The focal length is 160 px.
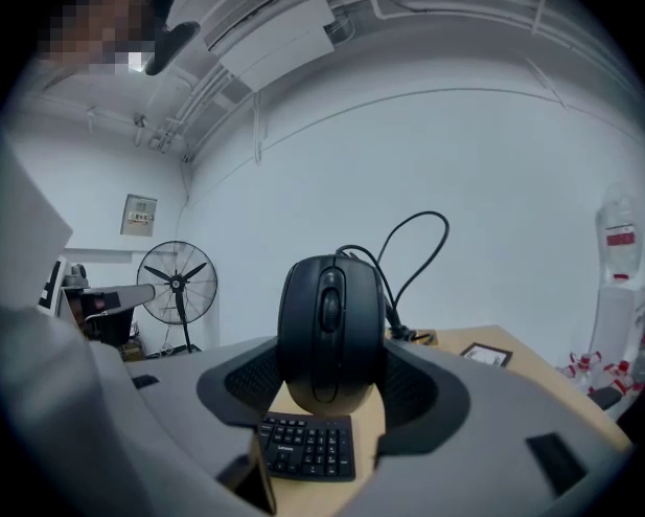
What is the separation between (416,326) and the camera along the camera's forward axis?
62.3 centimetres

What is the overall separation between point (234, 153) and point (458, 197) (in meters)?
1.916

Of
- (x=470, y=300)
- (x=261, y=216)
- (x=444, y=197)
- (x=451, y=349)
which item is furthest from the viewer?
(x=261, y=216)

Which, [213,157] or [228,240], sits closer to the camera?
[228,240]

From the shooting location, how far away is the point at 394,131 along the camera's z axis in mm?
692

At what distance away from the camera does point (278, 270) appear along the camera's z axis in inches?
39.34

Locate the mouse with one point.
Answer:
(331,317)

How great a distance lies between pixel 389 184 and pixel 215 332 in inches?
77.03

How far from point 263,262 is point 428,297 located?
997mm

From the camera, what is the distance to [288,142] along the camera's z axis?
103.0 cm

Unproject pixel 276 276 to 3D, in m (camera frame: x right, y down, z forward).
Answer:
(-0.299, 0.118, 1.005)

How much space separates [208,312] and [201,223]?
1004 mm

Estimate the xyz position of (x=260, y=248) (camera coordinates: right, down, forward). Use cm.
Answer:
(-43.6, -7.1, 108.2)

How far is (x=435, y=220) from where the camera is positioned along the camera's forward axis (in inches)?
24.02

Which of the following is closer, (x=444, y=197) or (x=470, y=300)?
(x=470, y=300)

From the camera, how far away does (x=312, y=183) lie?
91.1cm

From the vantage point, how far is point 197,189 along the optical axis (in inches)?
68.68

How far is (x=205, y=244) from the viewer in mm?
1502
